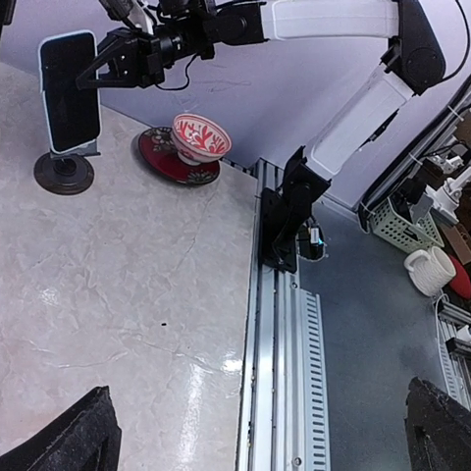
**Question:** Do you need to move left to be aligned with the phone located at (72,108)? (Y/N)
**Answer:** Y.

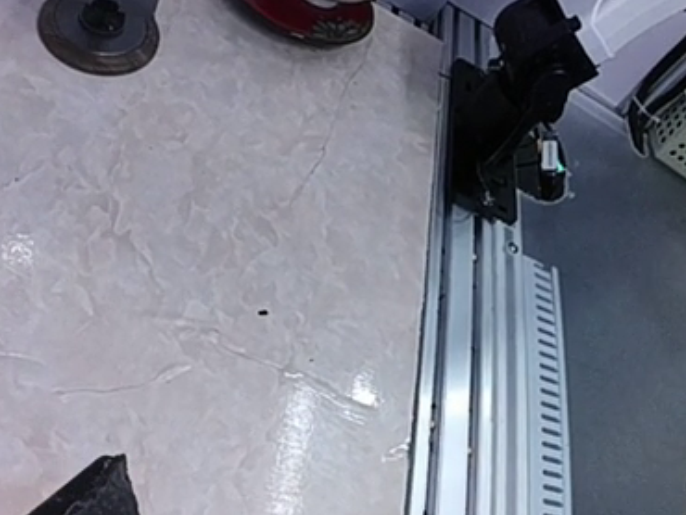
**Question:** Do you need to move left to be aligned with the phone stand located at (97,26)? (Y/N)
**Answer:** Y.

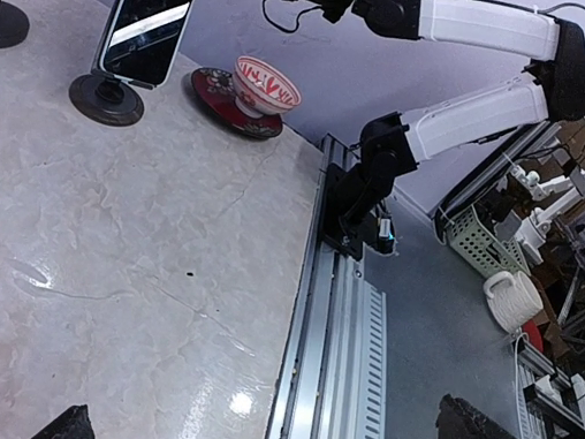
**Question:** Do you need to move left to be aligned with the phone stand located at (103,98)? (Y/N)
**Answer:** Y.

